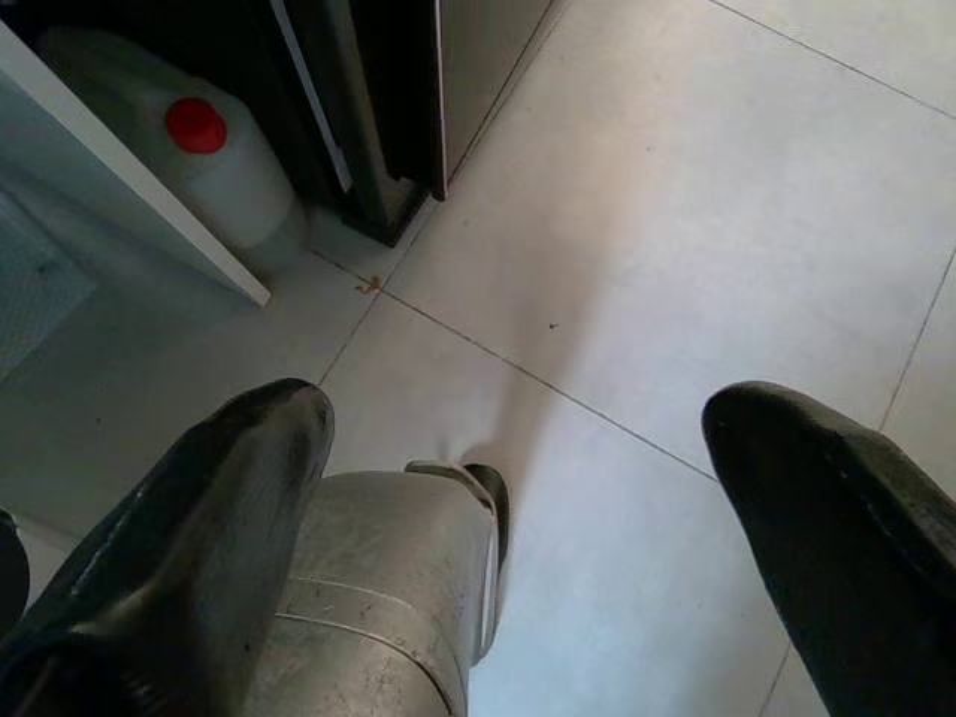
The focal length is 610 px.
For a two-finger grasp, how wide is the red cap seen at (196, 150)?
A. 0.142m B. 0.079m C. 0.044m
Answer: C.
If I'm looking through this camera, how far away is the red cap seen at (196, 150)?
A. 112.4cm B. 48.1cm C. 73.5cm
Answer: B.
